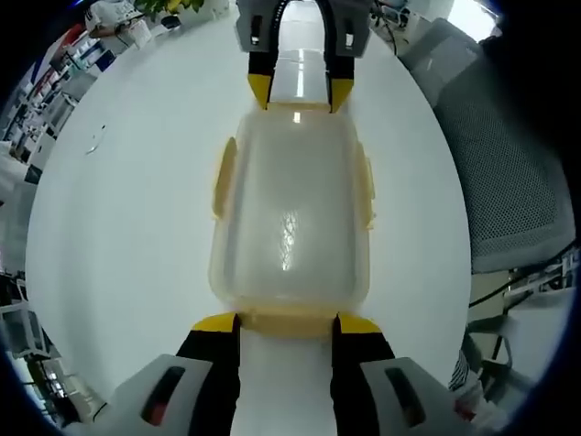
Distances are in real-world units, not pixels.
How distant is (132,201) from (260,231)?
0.172 meters

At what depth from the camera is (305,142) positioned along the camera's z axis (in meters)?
0.157

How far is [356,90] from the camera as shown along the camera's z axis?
8.24 inches

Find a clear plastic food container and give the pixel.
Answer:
(289, 218)

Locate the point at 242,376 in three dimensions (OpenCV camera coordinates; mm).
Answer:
(-42, 141, 126)

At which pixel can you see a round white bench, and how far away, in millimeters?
(126, 227), 163 millimeters

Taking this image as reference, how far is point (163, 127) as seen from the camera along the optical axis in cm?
19.9

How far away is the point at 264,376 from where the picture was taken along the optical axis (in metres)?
0.126

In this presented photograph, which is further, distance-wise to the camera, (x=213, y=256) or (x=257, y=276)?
(x=213, y=256)

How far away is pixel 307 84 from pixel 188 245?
0.236m

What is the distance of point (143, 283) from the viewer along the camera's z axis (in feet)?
0.484

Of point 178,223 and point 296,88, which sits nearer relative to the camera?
point 178,223

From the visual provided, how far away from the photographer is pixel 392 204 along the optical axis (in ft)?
0.544

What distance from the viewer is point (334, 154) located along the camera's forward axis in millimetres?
154

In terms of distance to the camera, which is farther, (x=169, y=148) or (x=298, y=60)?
(x=298, y=60)

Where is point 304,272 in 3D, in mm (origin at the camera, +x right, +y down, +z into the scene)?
(10, 36, 126)

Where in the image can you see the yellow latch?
(287, 321)

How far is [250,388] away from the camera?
0.122 meters

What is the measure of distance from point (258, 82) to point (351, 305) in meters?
0.196

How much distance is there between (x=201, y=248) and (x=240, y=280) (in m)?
0.057
